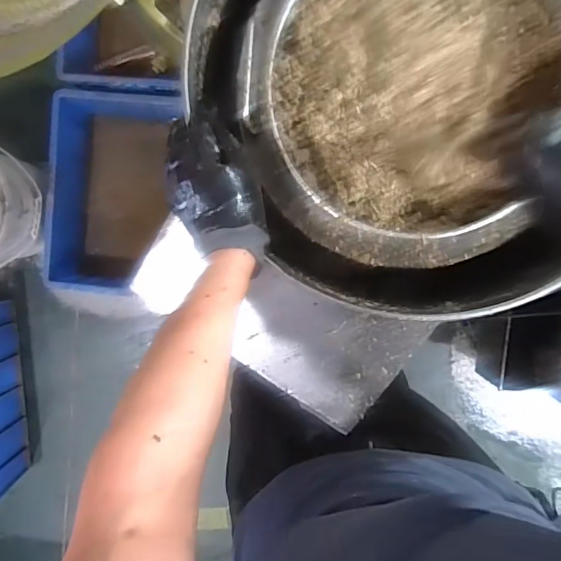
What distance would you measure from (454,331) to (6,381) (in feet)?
3.953

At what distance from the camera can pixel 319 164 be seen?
57.9 centimetres

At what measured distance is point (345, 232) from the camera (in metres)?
0.535

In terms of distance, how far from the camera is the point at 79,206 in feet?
4.202

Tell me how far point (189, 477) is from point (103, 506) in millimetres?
61

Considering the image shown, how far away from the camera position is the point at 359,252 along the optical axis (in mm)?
549

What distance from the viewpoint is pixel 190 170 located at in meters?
0.462

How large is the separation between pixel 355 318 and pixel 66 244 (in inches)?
37.46

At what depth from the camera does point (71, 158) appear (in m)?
1.183

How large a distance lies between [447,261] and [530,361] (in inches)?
26.54

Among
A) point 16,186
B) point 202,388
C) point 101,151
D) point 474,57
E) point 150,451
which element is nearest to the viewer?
point 150,451

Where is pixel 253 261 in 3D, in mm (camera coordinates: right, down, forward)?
(-28, -17, 446)

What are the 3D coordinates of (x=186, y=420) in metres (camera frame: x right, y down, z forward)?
(-0.066, 0.097, 0.332)

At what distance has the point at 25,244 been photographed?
1.135 meters

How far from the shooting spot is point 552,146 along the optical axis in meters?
0.360

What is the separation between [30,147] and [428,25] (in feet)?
3.313

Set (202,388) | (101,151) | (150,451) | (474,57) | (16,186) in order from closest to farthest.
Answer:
1. (150,451)
2. (202,388)
3. (474,57)
4. (16,186)
5. (101,151)

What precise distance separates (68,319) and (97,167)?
1.430ft

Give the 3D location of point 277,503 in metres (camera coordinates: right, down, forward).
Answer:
(-0.006, 0.228, 0.502)

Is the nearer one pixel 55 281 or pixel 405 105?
pixel 405 105

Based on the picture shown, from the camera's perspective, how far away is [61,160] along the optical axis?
1.147 m

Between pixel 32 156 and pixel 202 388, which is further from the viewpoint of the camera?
pixel 32 156

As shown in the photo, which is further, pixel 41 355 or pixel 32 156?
pixel 41 355
